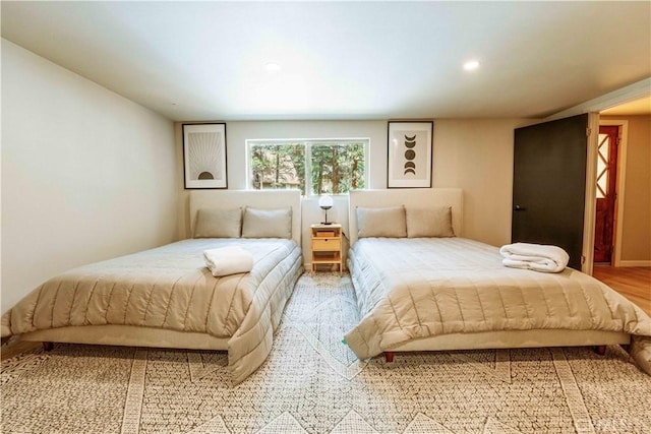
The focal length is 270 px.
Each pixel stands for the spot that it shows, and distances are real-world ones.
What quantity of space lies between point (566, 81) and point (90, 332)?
4.47 metres

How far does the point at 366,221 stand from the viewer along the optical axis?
349 cm

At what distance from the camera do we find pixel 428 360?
1.77 metres

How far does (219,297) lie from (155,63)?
78.0 inches

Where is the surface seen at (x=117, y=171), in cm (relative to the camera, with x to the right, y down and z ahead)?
(-222, -49, 283)

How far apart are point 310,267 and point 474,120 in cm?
320

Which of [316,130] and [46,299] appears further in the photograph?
[316,130]

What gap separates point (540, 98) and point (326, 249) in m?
3.06

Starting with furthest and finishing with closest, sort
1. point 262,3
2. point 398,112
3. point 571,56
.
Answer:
point 398,112
point 571,56
point 262,3

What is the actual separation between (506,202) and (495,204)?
16 cm

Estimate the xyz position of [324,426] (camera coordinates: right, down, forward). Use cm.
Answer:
(0, 100, 127)

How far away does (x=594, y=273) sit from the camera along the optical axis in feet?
11.9

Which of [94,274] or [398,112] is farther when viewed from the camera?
[398,112]

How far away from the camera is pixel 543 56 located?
82.5 inches

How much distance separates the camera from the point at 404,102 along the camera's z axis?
10.2 ft

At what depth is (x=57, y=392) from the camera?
4.84 feet

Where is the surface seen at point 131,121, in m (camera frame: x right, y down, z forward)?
(-2.23, -1.10, 3.05)

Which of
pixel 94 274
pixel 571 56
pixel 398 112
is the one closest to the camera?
pixel 94 274

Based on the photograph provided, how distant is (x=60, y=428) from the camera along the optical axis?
1.25 meters

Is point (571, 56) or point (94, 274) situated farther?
point (571, 56)

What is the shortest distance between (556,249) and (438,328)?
1.08 metres

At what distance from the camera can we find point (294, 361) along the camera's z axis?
5.75 ft

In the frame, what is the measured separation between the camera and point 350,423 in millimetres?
1285
